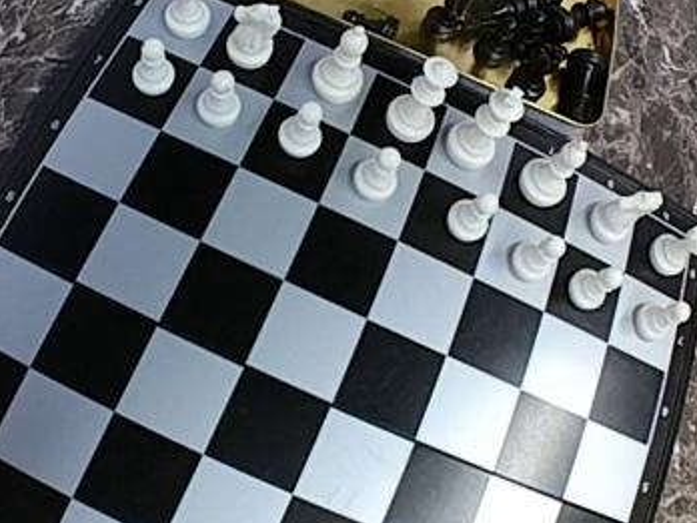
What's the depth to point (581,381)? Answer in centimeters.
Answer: 25 centimeters
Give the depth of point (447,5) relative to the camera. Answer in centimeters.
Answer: 28 centimeters
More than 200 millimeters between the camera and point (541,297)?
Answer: Yes
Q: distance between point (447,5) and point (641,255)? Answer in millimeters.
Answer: 135 millimeters
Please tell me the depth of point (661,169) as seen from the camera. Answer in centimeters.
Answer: 31 centimeters
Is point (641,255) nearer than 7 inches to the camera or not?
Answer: No
